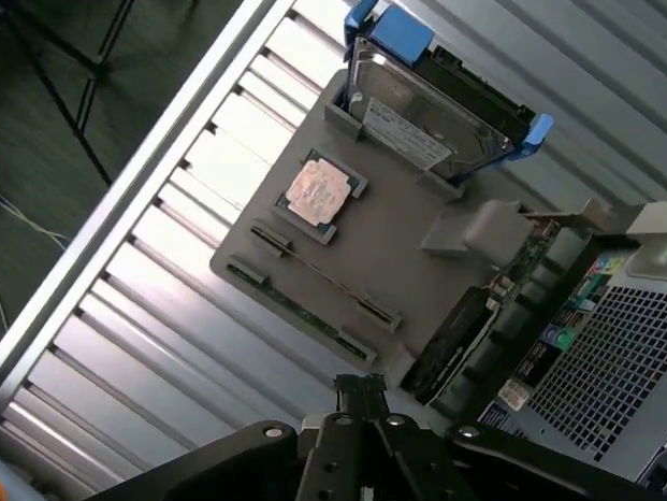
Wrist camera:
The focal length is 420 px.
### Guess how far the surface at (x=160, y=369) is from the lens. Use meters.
0.366

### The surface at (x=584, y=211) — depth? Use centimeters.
24.0

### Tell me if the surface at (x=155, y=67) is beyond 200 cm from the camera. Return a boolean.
False

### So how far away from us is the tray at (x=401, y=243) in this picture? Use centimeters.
35.5

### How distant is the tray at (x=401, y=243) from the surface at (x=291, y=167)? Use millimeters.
111

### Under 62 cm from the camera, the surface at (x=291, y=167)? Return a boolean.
True

